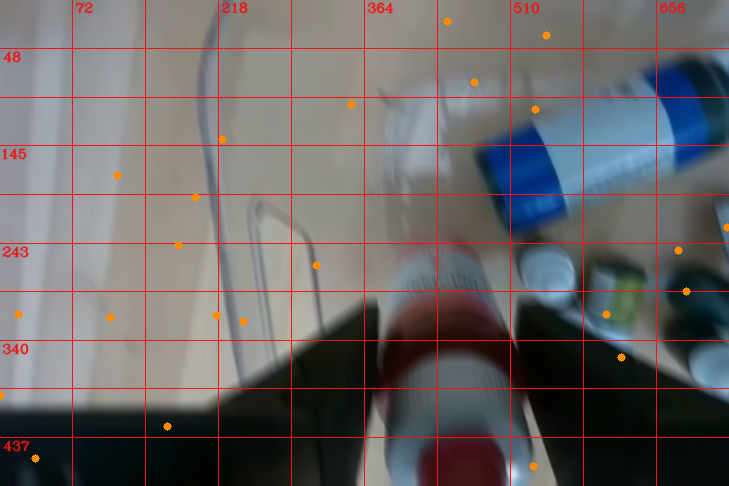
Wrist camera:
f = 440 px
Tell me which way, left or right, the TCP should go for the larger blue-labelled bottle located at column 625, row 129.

right

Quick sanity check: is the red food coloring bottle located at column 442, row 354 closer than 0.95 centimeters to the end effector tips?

no

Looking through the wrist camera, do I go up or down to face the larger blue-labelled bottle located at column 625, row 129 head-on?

up

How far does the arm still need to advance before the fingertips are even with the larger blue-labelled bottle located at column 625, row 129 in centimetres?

roughly 4.7 centimeters

